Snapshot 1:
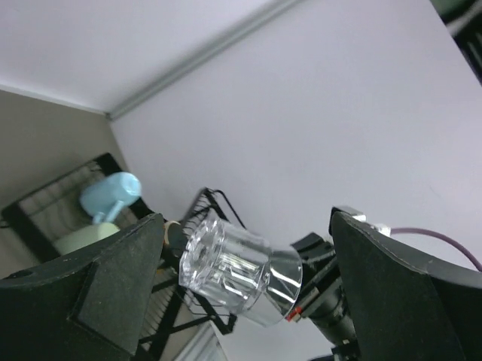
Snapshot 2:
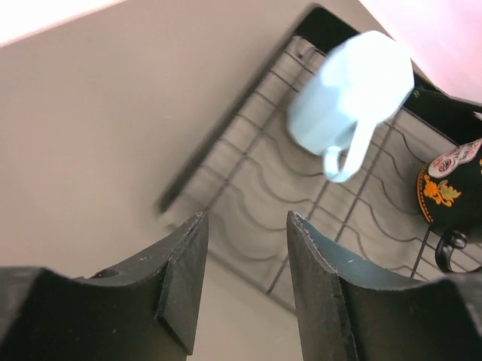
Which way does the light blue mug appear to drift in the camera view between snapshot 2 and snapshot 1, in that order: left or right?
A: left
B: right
A
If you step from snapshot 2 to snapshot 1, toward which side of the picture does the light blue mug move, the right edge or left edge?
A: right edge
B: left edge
B
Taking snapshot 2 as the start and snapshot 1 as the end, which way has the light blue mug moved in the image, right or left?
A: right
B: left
B
